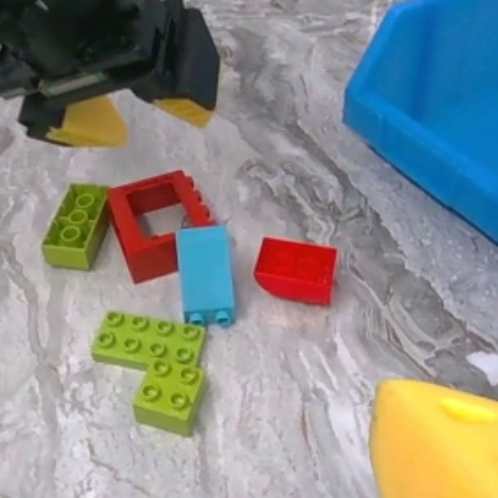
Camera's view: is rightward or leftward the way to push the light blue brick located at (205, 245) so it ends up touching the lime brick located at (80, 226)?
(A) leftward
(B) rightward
A
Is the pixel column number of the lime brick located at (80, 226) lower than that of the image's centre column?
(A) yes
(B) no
A
